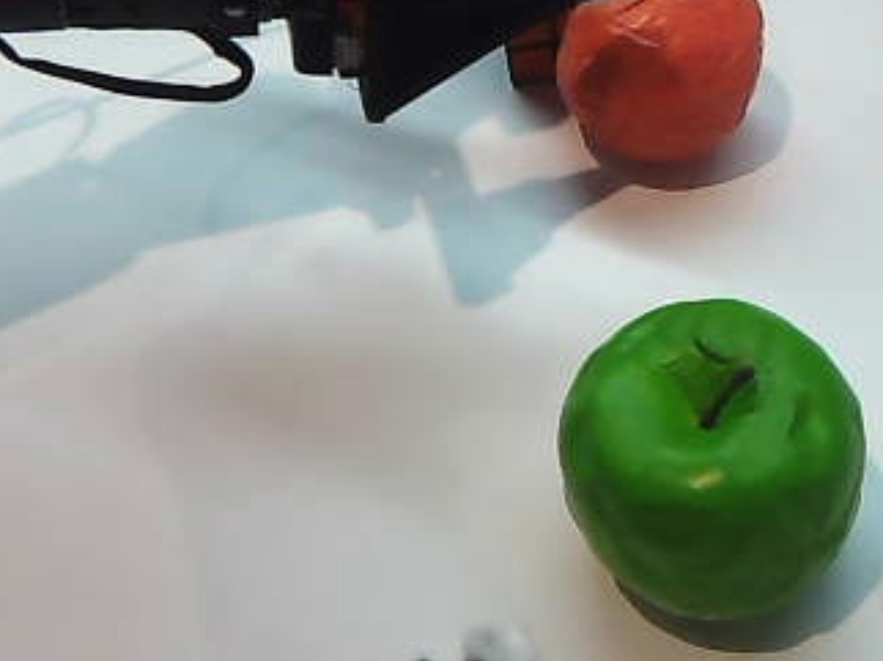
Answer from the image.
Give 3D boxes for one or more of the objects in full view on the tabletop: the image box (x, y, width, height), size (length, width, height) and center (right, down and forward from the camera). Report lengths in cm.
- green apple: [559, 299, 308, 321], [7.3, 6.9, 7.3], [7.3, 4.2, 33.4] cm

